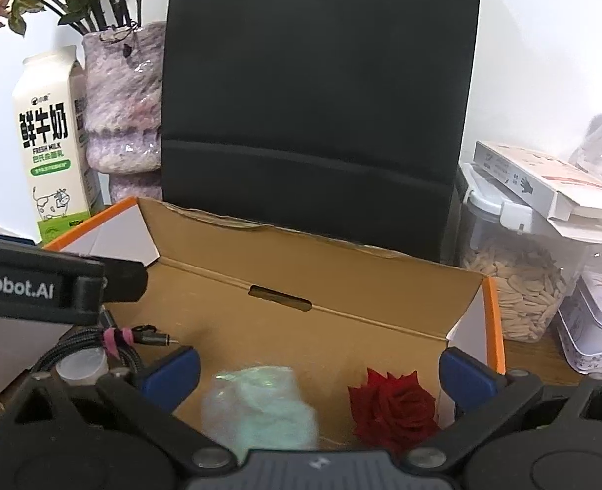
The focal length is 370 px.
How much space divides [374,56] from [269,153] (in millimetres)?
110

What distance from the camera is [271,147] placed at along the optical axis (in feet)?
0.925

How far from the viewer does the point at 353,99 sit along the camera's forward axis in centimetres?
24.0

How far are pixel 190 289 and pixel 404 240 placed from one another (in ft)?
0.636

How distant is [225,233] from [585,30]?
397mm

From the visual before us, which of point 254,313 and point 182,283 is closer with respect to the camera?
point 254,313

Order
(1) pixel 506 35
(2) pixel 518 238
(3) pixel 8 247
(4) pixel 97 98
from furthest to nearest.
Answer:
(4) pixel 97 98 > (1) pixel 506 35 > (2) pixel 518 238 > (3) pixel 8 247

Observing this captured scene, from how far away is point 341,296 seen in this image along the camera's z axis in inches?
11.68

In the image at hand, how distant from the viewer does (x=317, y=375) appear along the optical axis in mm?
249

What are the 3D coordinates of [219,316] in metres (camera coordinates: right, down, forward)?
(-0.069, 0.059, 0.299)

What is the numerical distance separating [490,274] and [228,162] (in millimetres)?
229

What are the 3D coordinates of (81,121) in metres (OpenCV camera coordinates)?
(-0.230, -0.131, 0.320)

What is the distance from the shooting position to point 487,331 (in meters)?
0.198

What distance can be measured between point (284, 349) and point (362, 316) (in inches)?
2.84

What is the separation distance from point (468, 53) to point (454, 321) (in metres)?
0.195

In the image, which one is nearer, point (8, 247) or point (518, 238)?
point (8, 247)

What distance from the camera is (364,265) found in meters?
0.274

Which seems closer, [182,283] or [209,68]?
[209,68]

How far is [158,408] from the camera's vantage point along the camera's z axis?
0.231 ft

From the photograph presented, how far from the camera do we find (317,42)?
232 mm

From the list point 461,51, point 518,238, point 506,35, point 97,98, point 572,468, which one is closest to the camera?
point 572,468

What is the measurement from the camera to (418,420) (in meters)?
0.178

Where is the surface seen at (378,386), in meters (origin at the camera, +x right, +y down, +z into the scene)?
(0.044, 0.081, 0.198)
